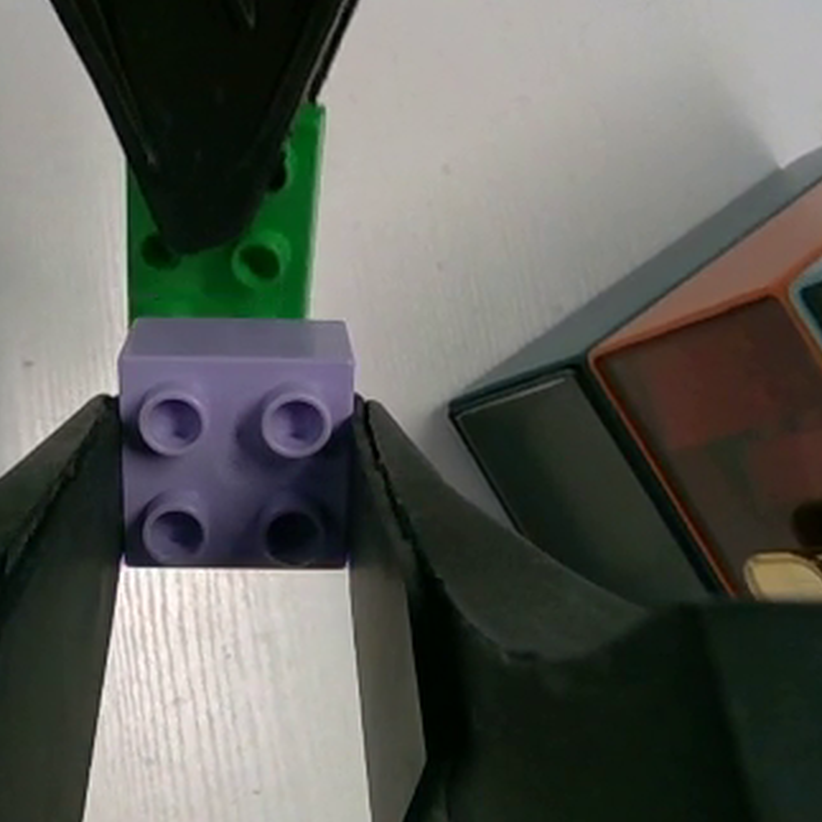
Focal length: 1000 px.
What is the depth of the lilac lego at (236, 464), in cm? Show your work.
True size ≈ 3.4 cm
Edge pixels: (236, 319), (236, 566)
Apparent size = 566 - 319 = 247 px
Depth = focal length · true size / apparent size = 1000 · 3.4 / 247 = 13.8 cm
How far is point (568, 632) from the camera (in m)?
0.04
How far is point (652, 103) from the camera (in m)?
0.45
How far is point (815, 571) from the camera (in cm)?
24.0
